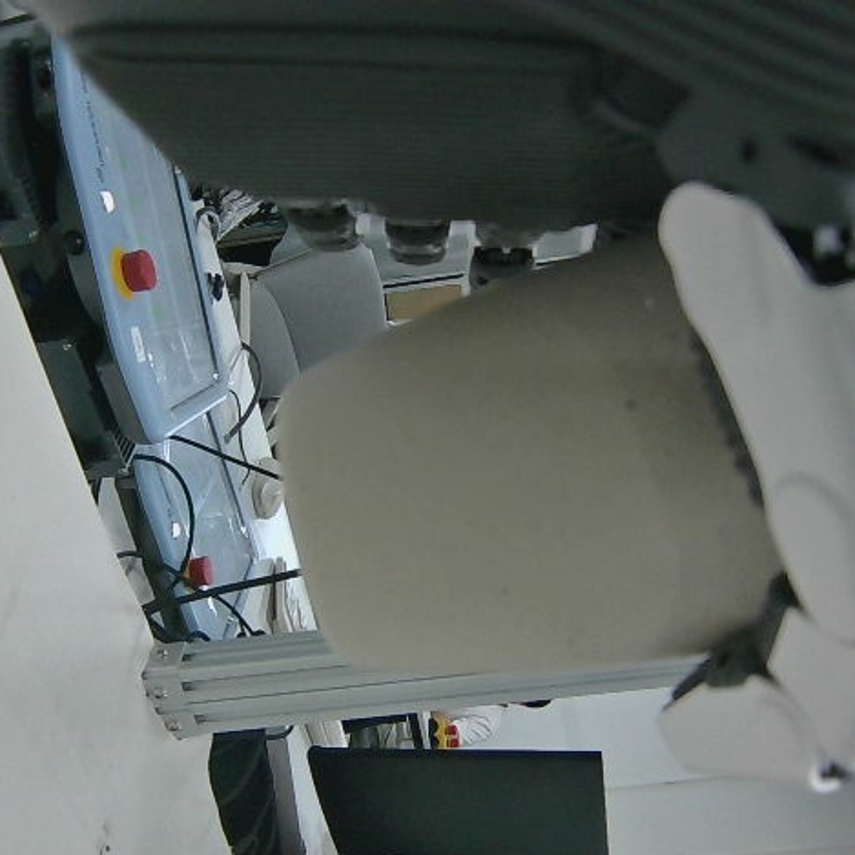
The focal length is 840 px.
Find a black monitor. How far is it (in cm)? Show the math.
Pixel: (409, 812)
Edge pixels: (323, 811), (604, 811)
Size in pixels = 604 − 323 = 281 px
Real size ≈ 31.8 cm
Depth = focal length × real size / size in pixels = 840 × 31.8 / 281 = 95.1 cm
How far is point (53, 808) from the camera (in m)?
0.46
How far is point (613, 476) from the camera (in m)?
0.11
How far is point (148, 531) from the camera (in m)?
0.77
